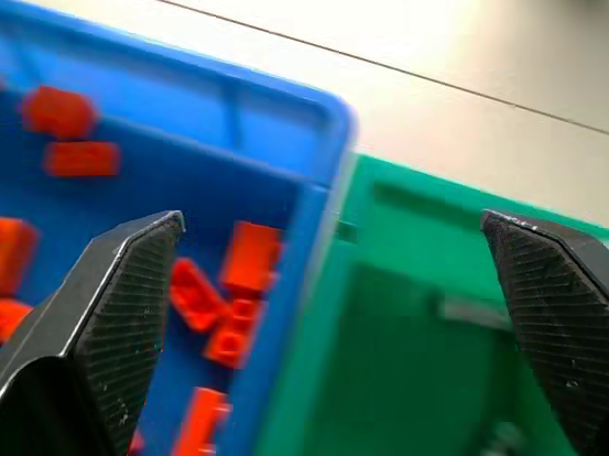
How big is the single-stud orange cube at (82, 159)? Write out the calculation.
Real span ≈ 3.6 cm
Edge pixels: (45, 159), (119, 159)
Span in pixels = 119 - 45 = 74 px
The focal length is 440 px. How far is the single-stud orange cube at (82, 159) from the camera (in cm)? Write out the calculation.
Distance = focal length · real span / span in pixels = 440 · 3.6 / 74 = 21.4 cm
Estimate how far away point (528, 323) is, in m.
0.082
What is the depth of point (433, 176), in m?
0.158
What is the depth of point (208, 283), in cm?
20.0
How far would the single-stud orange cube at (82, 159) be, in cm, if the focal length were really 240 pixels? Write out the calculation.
Distance = focal length · real span / span in pixels = 240 · 3.6 / 74 = 11.7 cm
